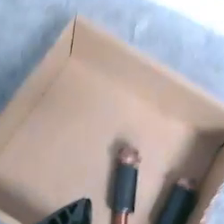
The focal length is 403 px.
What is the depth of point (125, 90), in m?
0.339
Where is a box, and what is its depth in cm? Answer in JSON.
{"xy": [52, 131], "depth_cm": 31.8}
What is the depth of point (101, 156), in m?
0.318
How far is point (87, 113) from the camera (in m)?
0.328
